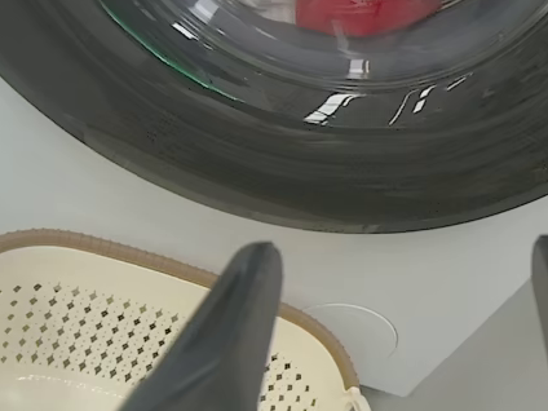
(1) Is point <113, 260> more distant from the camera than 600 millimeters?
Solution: no
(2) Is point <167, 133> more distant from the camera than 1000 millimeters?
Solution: no
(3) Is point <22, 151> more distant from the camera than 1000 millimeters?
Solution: no
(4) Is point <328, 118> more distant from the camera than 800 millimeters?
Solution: no
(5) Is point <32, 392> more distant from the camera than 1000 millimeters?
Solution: no
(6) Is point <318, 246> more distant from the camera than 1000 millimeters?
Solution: no
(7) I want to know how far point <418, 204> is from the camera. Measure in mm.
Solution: roughly 419 millimeters
